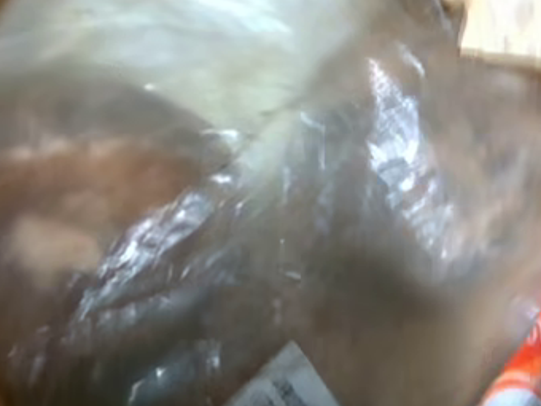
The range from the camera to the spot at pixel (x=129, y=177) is 7 centimetres.
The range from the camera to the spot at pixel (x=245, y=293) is 8 centimetres.
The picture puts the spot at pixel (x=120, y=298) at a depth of 7 centimetres.
